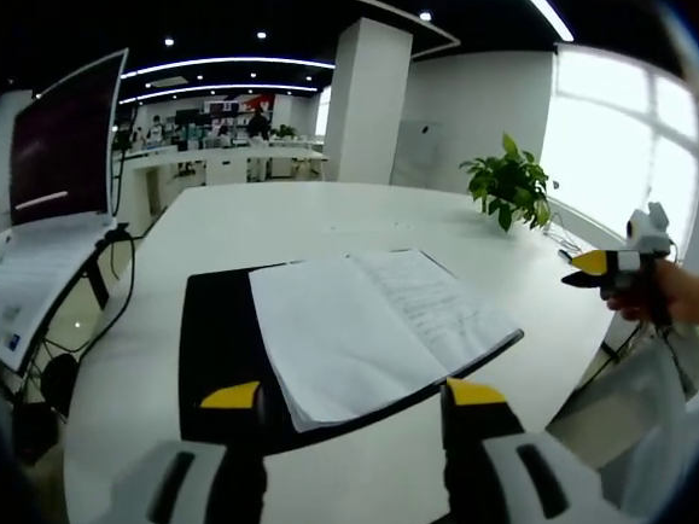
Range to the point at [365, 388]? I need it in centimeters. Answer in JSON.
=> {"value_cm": 24}
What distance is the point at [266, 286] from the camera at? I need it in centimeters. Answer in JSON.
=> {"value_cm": 39}
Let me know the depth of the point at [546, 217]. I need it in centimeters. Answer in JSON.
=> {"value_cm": 81}
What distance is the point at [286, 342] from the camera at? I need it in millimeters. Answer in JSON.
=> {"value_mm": 292}
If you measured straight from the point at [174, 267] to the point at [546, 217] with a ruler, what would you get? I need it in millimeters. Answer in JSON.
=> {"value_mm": 1236}
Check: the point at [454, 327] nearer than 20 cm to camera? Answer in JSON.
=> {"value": false}
